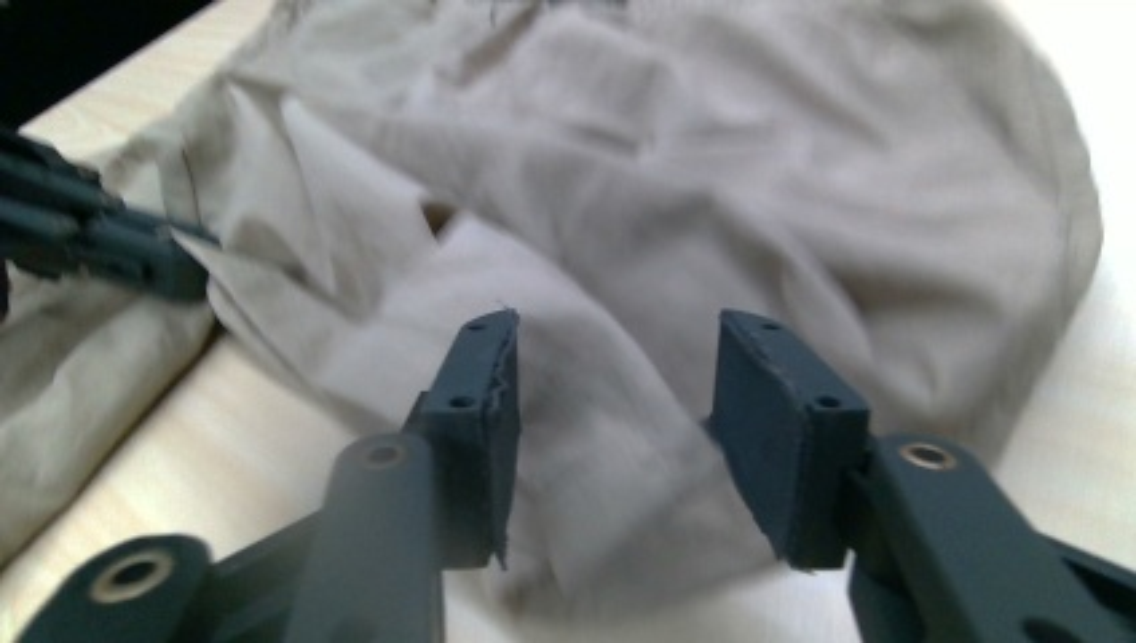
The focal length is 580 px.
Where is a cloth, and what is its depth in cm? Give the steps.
Position in the image: (799, 162)
Edge pixels: (213, 309), (1073, 309)
Apparent span = 1073 − 213 = 860 px
True span ≈ 28.8 cm
Distance from the camera = focal length × true span / apparent span = 580 × 28.8 / 860 = 19.4 cm
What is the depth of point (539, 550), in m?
0.150
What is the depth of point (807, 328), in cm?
17.5
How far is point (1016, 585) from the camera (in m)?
0.049
